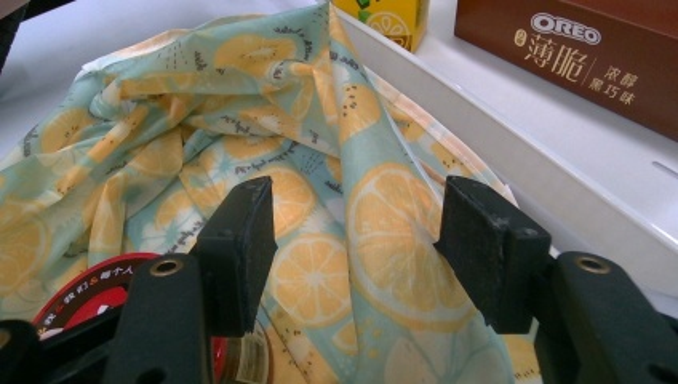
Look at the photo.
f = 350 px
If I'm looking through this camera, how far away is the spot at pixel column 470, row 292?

The camera is separated from the spot at pixel column 470, row 292 by 3.1 in.

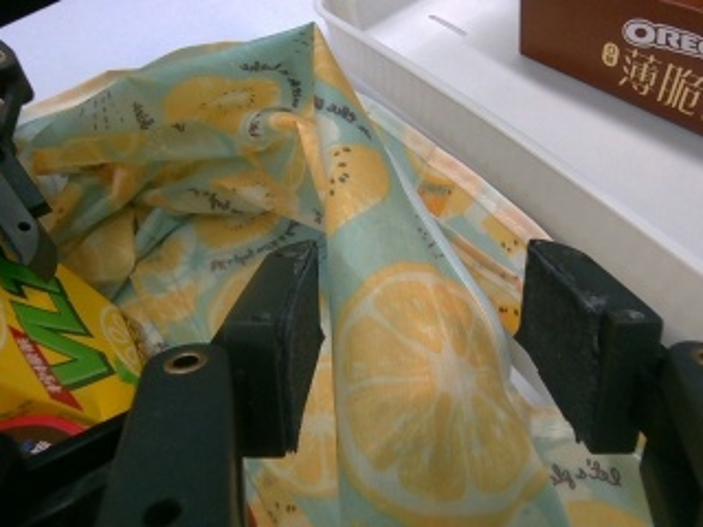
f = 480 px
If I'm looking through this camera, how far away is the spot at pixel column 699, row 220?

The camera is separated from the spot at pixel column 699, row 220 by 7.1 in.

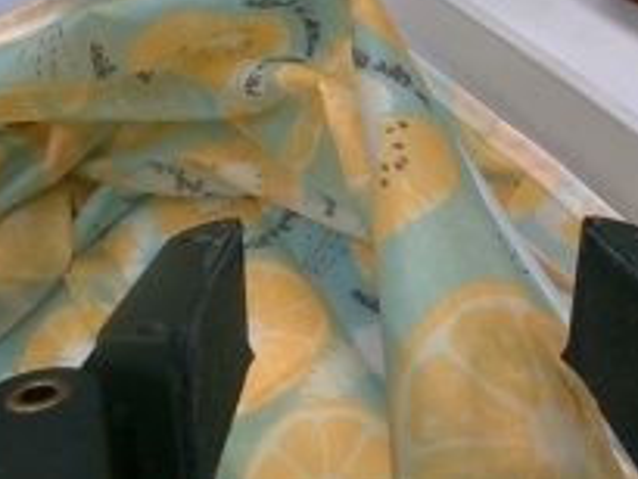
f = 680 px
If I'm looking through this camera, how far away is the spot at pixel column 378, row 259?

The camera is separated from the spot at pixel column 378, row 259 by 4.5 in.

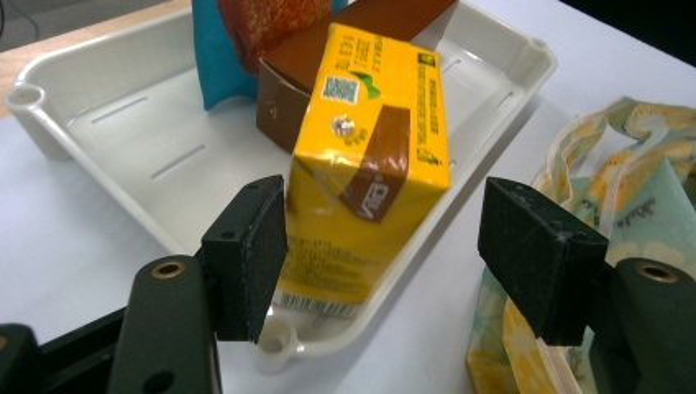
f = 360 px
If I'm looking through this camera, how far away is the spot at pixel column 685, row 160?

The camera is separated from the spot at pixel column 685, row 160 by 5.9 in.

